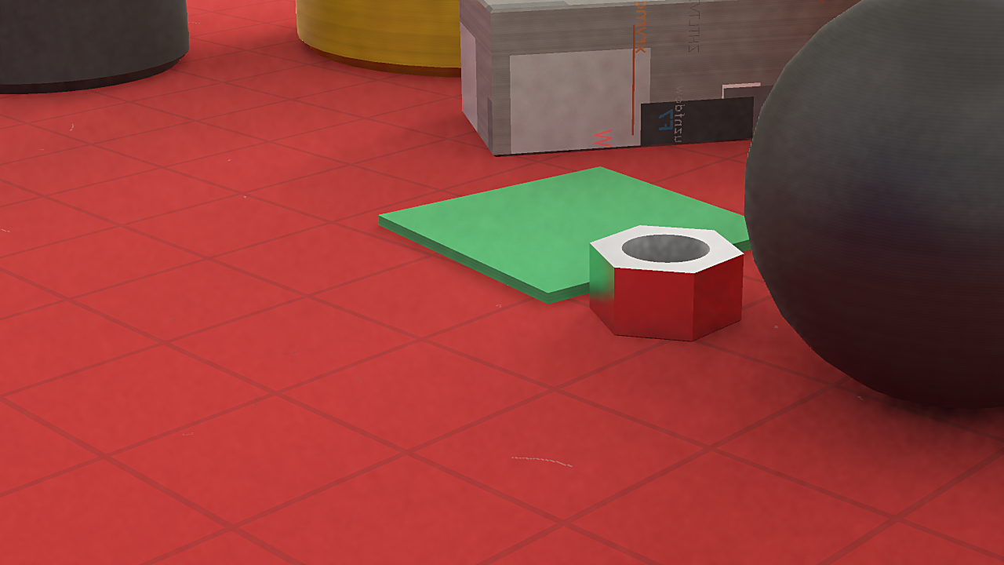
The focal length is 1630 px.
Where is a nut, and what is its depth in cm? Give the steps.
Position in the image: (666, 287)
Edge pixels: (590, 278), (742, 288)
Size in pixels = sqrt((742 - 590)^2 + (288 - 278)^2) = 152 px
True size: about 2.9 cm
Distance from the camera = focal length * true size / size in pixels = 1630 * 2.9 / 152 = 31.1 cm
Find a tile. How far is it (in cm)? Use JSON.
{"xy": [553, 227], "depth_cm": 36.0}
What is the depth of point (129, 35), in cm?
50.4
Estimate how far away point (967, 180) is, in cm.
23.3
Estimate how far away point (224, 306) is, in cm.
32.4
